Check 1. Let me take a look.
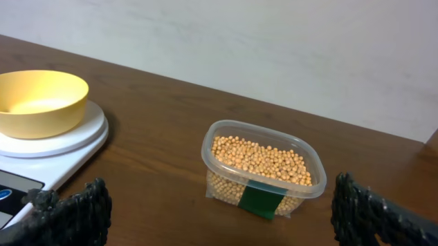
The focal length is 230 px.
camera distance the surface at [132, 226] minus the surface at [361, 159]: -22.1 centimeters
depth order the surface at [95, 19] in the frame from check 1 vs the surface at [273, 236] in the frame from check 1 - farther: The surface at [95, 19] in the frame from check 1
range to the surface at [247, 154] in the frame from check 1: 31.5 centimeters
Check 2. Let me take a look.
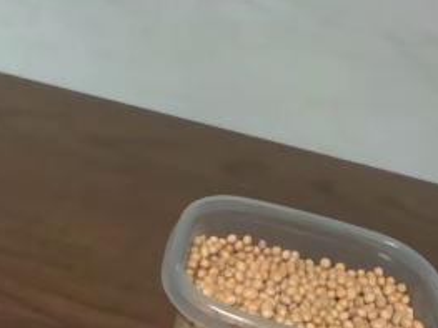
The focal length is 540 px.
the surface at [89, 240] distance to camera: 39.3 centimeters
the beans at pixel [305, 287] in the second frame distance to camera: 31.1 centimeters
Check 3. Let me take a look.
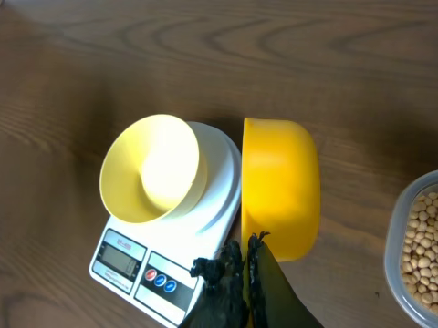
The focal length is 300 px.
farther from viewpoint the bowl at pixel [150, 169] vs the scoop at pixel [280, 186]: The bowl
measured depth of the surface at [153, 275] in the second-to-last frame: 37.4 centimeters
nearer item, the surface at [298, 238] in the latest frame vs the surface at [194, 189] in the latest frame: The surface at [298, 238] in the latest frame
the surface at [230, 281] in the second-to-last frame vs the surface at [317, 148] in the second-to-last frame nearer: The surface at [230, 281] in the second-to-last frame
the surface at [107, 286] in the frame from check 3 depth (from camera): 35.3 centimeters
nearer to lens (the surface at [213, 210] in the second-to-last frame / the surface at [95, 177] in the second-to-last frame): The surface at [213, 210] in the second-to-last frame
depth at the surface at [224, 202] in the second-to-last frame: 34.2 centimeters
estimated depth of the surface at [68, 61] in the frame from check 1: 58.1 centimeters
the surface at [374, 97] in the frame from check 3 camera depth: 32.8 centimeters
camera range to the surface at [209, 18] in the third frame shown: 48.7 centimeters
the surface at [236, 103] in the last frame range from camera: 39.9 centimeters
